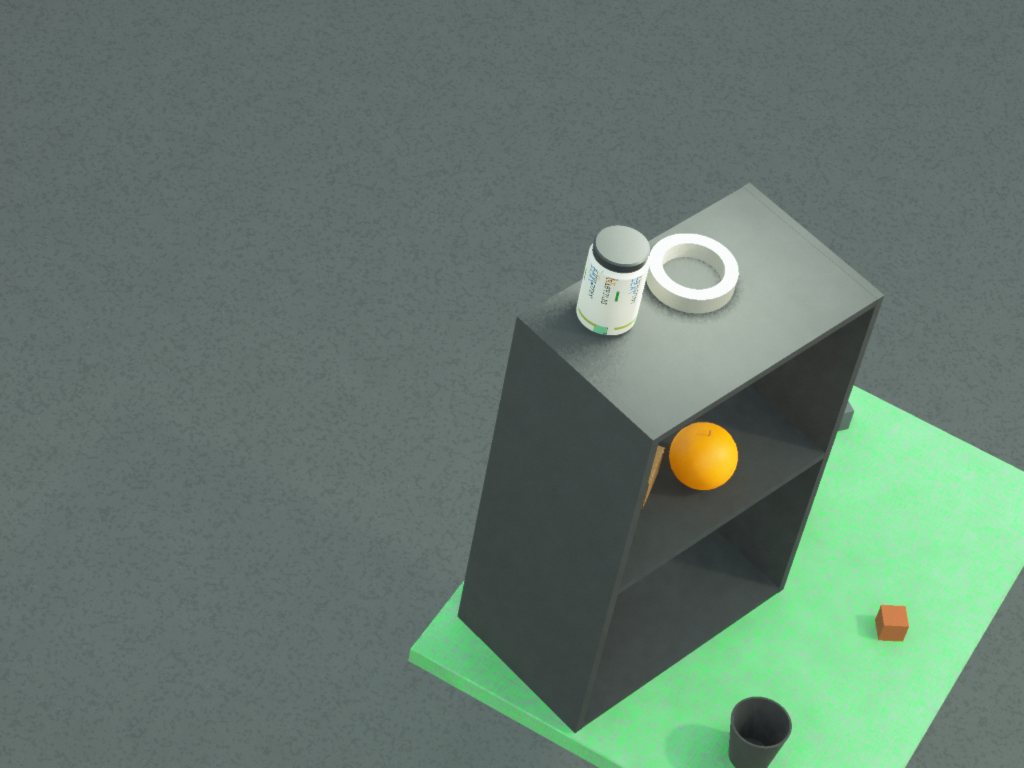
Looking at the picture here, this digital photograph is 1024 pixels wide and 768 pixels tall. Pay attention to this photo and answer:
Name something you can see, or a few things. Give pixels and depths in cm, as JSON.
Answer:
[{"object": "jar", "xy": [613, 280], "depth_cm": 307.5}, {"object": "cup", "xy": [757, 732], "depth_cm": 350.1}]

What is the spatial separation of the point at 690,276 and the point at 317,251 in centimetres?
210.2

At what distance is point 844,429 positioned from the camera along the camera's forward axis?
388.7 centimetres

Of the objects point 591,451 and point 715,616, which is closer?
point 591,451

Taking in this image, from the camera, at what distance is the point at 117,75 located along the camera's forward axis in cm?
549.4

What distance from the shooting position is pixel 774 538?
3625 millimetres

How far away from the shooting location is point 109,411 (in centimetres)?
491.5

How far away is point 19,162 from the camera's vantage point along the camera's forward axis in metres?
5.296

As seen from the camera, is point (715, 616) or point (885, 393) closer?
point (715, 616)

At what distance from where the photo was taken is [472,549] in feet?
11.387

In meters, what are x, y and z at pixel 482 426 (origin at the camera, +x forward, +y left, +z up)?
(5.009, 0.054, -0.078)

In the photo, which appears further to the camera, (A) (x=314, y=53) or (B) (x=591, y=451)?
(A) (x=314, y=53)

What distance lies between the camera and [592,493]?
319.7 cm

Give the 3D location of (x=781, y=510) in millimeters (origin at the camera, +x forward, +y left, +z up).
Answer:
(3585, -352, -165)

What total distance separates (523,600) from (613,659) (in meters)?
0.190

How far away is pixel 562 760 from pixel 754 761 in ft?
3.722

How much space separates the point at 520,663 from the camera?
3.509 meters

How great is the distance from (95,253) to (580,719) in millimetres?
2025
